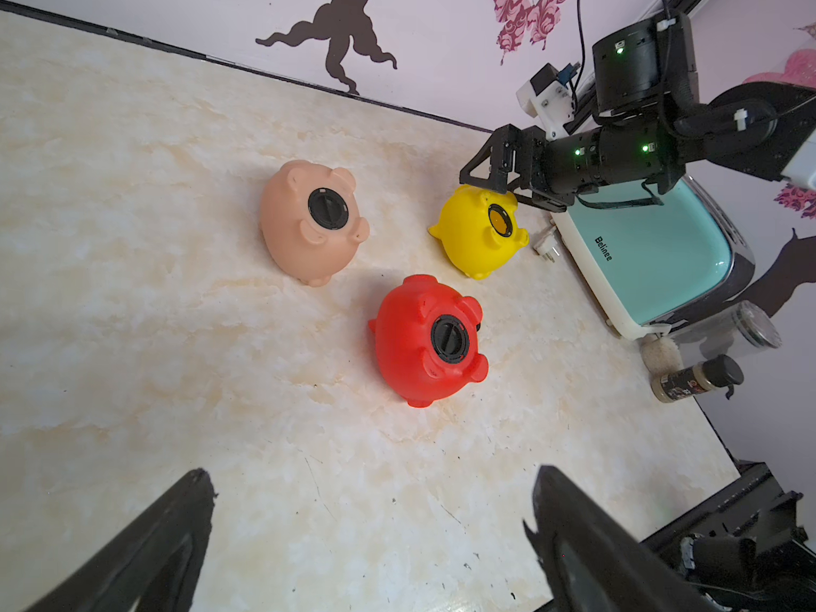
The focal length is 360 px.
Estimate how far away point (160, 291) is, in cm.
34.5
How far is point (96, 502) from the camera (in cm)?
25.7
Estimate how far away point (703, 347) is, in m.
0.543
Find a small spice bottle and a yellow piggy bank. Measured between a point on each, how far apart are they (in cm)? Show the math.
Small spice bottle: at (712, 374), depth ≈ 51.0 cm
Yellow piggy bank: at (477, 230), depth ≈ 46.1 cm
Gap in the image plane ≈ 39.6 cm
Depth gap = 51.0 − 46.1 = 4.9 cm
Distance = √(gap in the image plane² + depth gap²) = √(39.6² + 4.9²) = 39.9 cm
